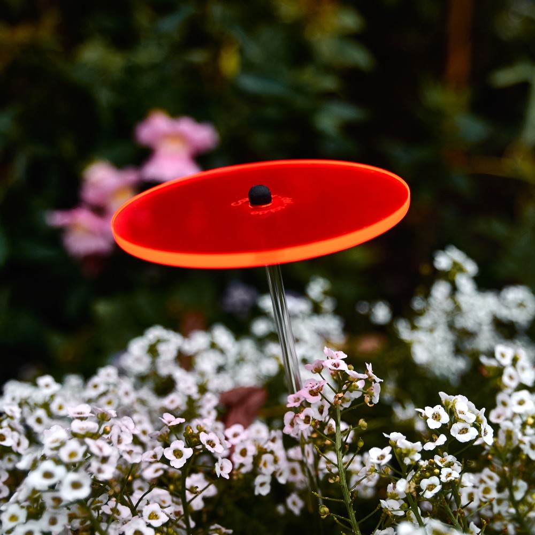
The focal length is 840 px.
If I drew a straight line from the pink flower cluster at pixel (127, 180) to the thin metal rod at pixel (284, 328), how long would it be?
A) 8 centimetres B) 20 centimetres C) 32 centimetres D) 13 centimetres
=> D
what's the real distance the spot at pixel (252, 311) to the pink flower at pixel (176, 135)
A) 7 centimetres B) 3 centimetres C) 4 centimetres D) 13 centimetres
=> A
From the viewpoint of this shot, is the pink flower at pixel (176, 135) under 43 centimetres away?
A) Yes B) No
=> A
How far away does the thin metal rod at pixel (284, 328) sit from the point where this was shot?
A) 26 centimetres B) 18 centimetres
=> B
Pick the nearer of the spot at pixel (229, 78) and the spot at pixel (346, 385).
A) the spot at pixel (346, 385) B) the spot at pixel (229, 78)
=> A
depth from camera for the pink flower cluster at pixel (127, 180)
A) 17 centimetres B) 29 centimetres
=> B
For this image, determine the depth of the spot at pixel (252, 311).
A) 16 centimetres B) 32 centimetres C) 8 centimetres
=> B
